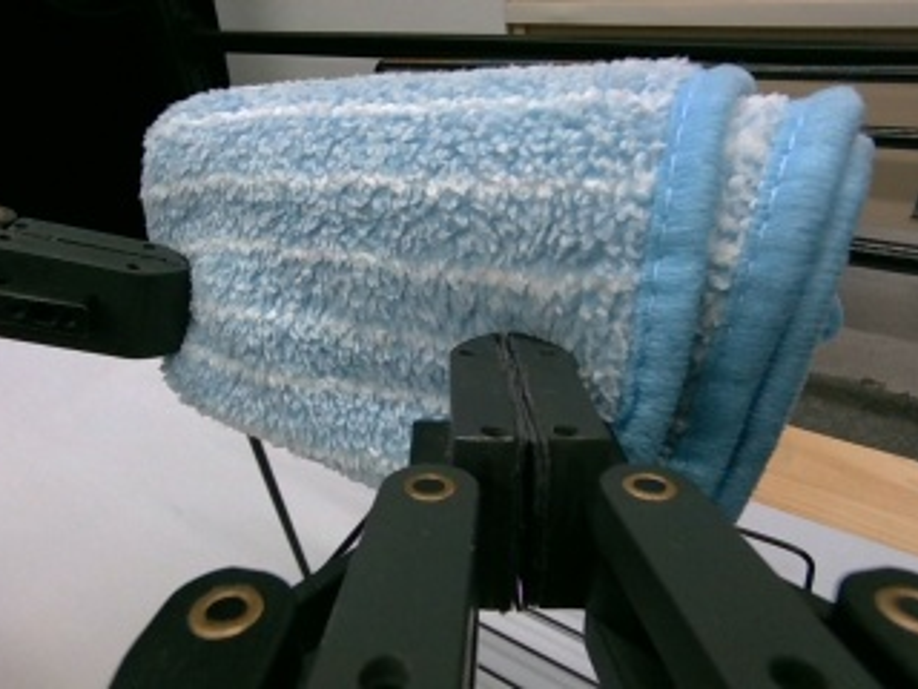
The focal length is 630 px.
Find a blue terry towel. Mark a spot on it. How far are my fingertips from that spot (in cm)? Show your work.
Where the fingertips would meet: pixel (498, 380), depth ≈ 11.2 cm
Blue terry towel: pixel (603, 208), depth ≈ 10.8 cm
Ahead = object depth - fingertip depth = 10.8 - 11.2 = -0.4 cm
Right of the fingertips ≈ 1.8 cm
Down from the fingertips ≈ -3.0 cm
Straight-line distance = sqrt(ahead^2 + right^2 + down^2) = sqrt((-0.4)^2 + 1.8^2 + (-3.0)^2) = 3.5 cm
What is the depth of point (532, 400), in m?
0.08
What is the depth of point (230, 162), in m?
0.14
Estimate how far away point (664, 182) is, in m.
0.10
